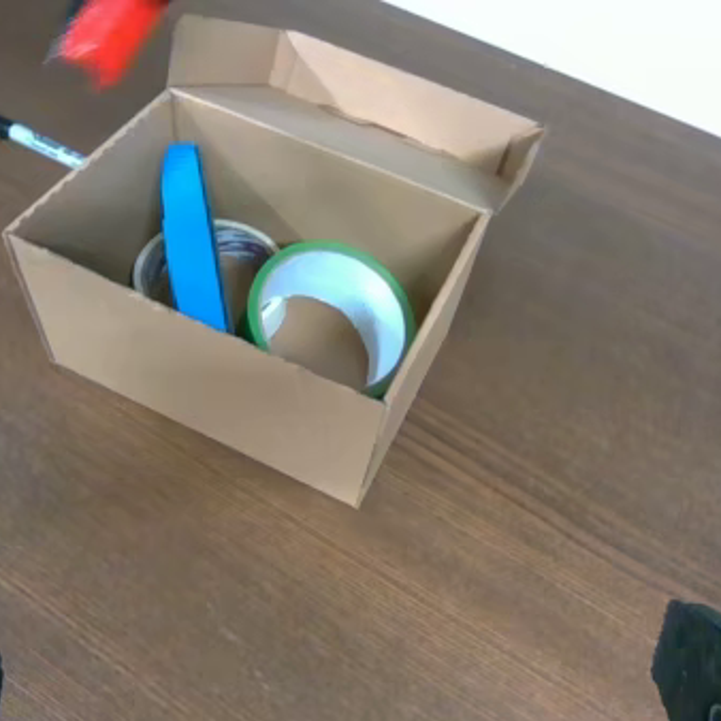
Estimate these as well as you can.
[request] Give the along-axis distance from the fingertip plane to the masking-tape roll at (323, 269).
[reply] 0.294 m
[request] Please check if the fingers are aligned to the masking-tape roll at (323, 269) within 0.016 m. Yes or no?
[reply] No
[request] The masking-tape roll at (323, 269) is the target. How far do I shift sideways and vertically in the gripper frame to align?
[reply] Left by 0.007 m, then down by 0.029 m
